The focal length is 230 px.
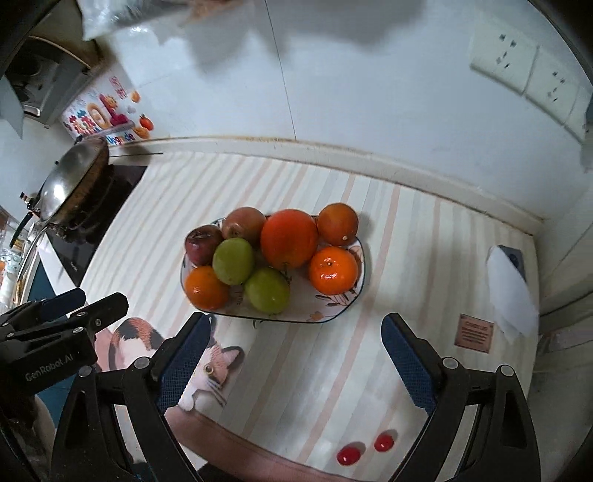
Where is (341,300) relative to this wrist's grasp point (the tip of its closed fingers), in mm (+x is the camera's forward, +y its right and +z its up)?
(155, 58, -25)

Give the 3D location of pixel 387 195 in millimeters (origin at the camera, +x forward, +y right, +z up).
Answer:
(367, 160, 97)

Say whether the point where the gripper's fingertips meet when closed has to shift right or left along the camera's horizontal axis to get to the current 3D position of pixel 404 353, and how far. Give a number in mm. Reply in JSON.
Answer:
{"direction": "right", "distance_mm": 46}

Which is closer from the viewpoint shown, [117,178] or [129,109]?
[129,109]

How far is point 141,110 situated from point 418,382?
2.330 feet

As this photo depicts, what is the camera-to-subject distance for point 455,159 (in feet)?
0.929

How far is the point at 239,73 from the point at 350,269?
354mm

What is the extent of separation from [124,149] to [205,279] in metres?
0.715

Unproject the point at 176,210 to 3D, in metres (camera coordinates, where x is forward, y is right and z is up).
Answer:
(0.429, -0.249, 0.087)

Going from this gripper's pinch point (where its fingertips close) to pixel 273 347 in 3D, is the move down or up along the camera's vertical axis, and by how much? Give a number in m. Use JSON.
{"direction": "down", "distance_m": 0.092}

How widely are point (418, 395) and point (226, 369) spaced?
11.03 inches

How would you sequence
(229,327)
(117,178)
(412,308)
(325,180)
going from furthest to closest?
(117,178)
(325,180)
(229,327)
(412,308)

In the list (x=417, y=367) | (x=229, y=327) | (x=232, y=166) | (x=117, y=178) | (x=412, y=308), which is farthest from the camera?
(x=117, y=178)

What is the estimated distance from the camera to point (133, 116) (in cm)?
44.1

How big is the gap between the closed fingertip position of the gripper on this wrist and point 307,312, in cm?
16.4

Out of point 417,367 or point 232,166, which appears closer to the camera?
point 417,367

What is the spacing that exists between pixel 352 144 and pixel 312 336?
316 millimetres

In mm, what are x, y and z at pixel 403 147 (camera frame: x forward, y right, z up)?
(317, 177, 170)

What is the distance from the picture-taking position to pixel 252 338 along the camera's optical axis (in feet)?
0.973

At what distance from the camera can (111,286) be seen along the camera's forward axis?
14.70 inches

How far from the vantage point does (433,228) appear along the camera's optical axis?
0.328 m

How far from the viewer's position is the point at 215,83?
1.035 feet

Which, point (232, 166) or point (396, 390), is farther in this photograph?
point (232, 166)

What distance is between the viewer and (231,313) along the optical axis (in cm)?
29.0

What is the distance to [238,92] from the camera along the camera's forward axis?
12.85 inches

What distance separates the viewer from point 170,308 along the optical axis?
33.3cm

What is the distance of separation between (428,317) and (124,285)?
54.2cm
